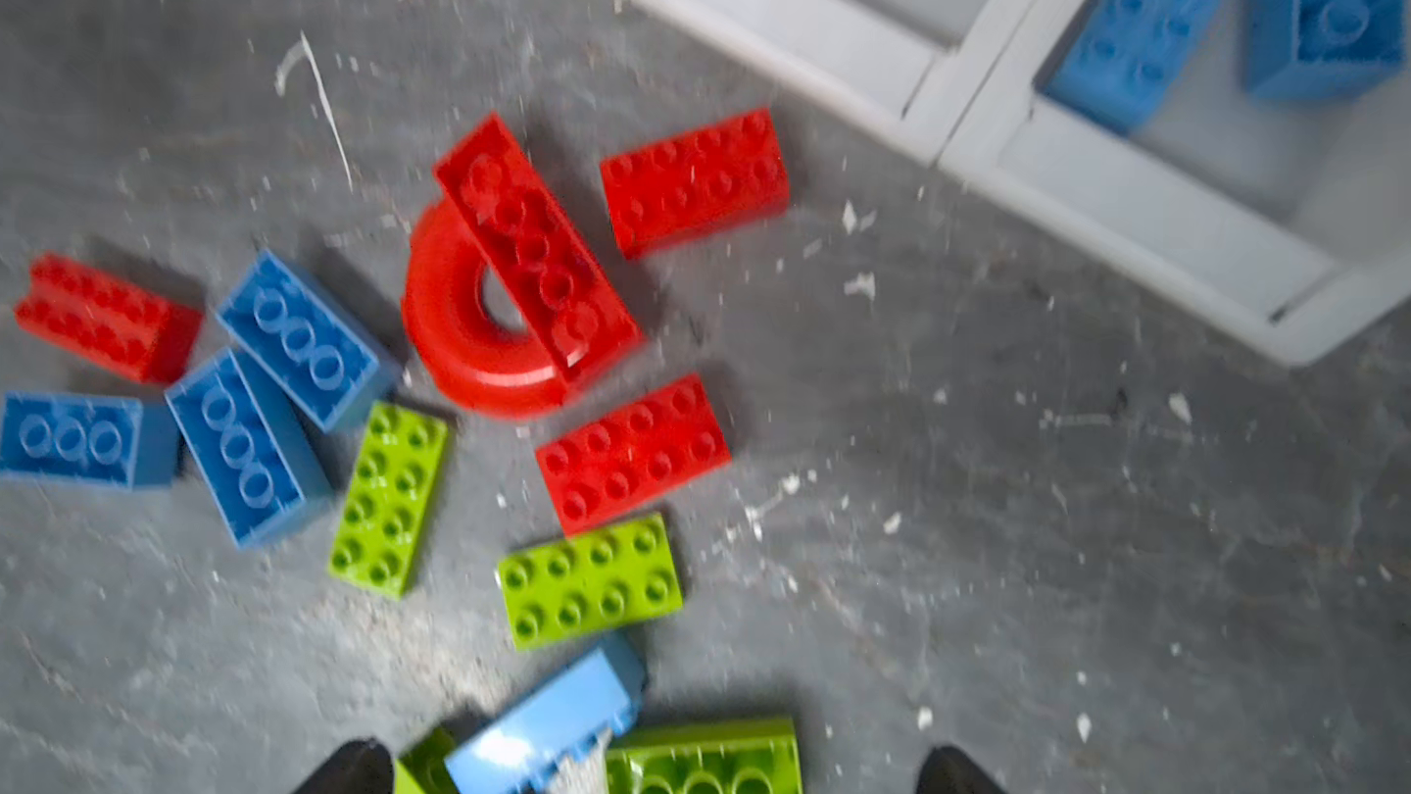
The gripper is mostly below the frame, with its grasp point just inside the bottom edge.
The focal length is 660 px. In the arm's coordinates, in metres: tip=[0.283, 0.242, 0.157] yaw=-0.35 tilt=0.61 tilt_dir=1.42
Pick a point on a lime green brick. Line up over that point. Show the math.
Lime green brick: at (703, 783)
Going straight down, the gripper lands at: (702, 602)
Error right in the picture ≈ 0.000 m
Error up in the picture ≈ -0.053 m
Picture right, in the arm's axes = (cos(yaw), sin(yaw)) = (cos(-0.35), sin(-0.35)) = (0.939, -0.343)
Picture up, in the arm's axes = (-sin(yaw), cos(yaw)) = (0.343, 0.939)
Move = error right × picture right + error up × picture up = 0.000 × (0.939, -0.343) + (-0.053) × (0.343, 0.939) = (-0.018, -0.050) m
Target = tip + move = (0.283, 0.242) + (-0.018, -0.050) = (0.265, 0.192) m
Distance to move = √((-0.018)² + (-0.050)²) = 0.053 m
Lined up before the move (within 0.02 m)? 0.053 ≥ 0.02, so no
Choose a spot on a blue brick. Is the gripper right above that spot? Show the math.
Blue brick: at (277, 314)
Going straight down, the gripper lands at: (702, 602)
Error right in the picture ≈ -0.163 m
Error up in the picture ≈ 0.102 m
Picture right, in the arm's axes = (cos(yaw), sin(yaw)) = (cos(-0.35), sin(-0.35)) = (0.939, -0.343)
Picture up, in the arm's axes = (-sin(yaw), cos(yaw)) = (0.343, 0.939)
Move = error right × picture right + error up × picture up = -0.163 × (0.939, -0.343) + 0.102 × (0.343, 0.939) = (-0.118, 0.152) m
Target = tip + move = (0.283, 0.242) + (-0.118, 0.152) = (0.165, 0.394) m
Distance to move = √((-0.118)² + 0.152²) = 0.192 m
Lined up (within 0.02 m)? 0.192 ≥ 0.02, so no
